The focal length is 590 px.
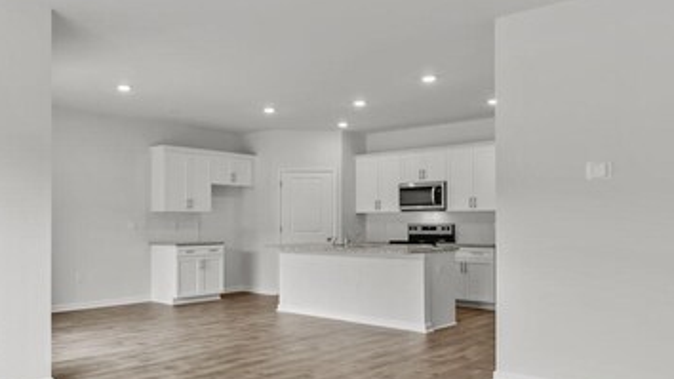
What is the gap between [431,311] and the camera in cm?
648

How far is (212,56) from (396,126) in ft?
15.0

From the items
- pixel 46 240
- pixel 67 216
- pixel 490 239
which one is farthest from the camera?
pixel 490 239

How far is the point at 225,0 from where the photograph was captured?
13.1 feet

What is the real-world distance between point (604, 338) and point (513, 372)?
65 cm

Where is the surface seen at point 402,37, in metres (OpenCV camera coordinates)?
(0.49, -1.21, 4.94)

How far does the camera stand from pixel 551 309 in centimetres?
422

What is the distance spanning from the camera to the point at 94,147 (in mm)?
7642

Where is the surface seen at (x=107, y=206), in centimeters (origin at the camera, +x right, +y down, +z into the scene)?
(-318, 23, 778)

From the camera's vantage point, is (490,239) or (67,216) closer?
(67,216)

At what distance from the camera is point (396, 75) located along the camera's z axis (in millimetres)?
6156

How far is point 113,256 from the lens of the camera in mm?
7771

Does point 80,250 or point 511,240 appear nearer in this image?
point 511,240

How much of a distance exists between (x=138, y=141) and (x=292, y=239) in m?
2.89

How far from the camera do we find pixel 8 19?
366 centimetres

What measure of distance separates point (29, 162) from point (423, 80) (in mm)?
4091

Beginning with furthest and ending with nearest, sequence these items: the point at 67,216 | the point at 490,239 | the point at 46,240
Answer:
the point at 490,239, the point at 67,216, the point at 46,240

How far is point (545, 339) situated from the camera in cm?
423

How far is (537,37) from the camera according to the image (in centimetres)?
440

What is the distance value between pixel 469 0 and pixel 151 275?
235 inches

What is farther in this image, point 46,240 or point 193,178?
point 193,178

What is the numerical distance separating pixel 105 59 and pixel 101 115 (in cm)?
280

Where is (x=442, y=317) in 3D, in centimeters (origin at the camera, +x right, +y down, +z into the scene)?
(114, 143, 670)
